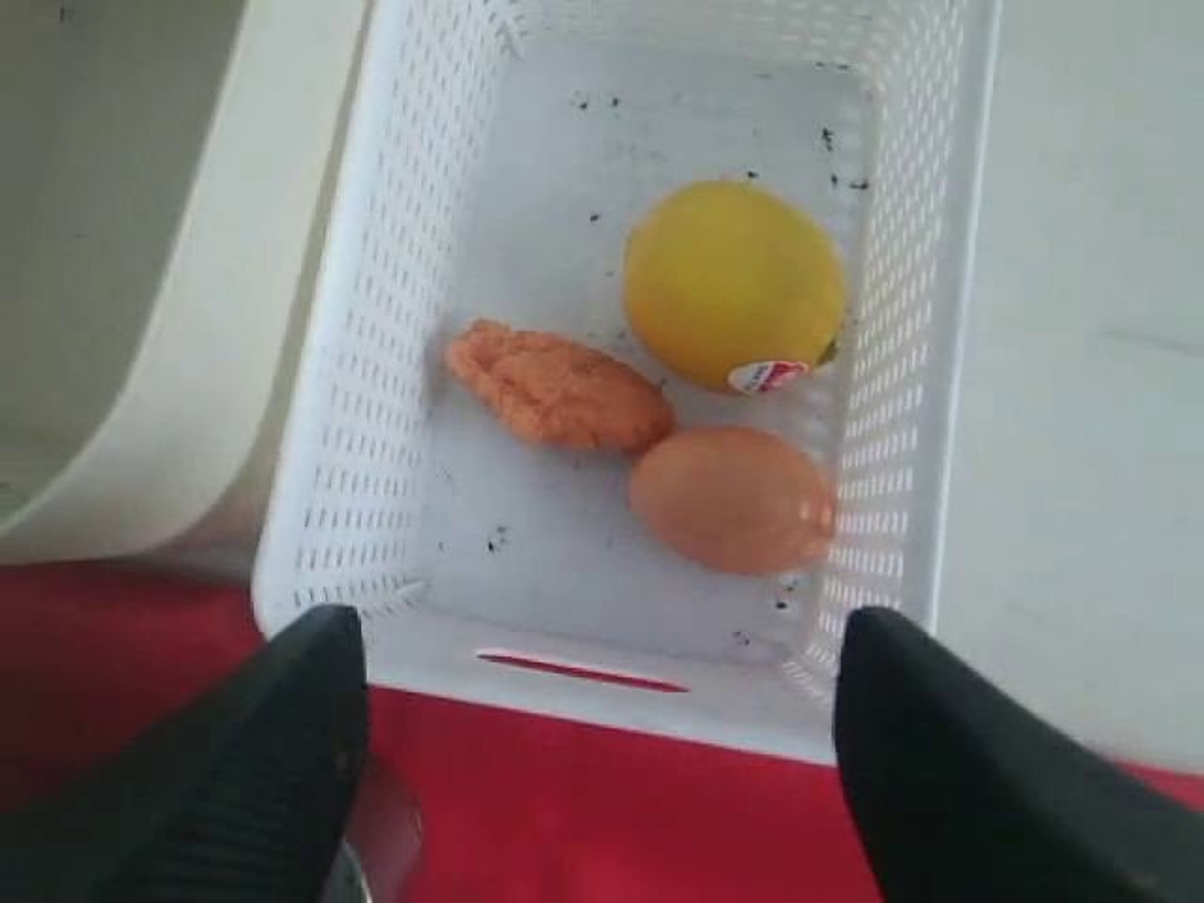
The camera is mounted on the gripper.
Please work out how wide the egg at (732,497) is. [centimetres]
The width of the egg at (732,497) is 4.0 centimetres.
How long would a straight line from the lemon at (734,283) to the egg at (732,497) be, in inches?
A straight line from the lemon at (734,283) to the egg at (732,497) would be 2.3 inches long.
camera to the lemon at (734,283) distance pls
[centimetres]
The estimated depth of the lemon at (734,283) from the camera is 24.6 centimetres.
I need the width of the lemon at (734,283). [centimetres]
The lemon at (734,283) is approximately 6.1 centimetres in width.
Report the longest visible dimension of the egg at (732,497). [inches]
The estimate for the length of the egg at (732,497) is 2.3 inches.
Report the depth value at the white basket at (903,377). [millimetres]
Looking through the camera, the white basket at (903,377) is about 228 millimetres away.
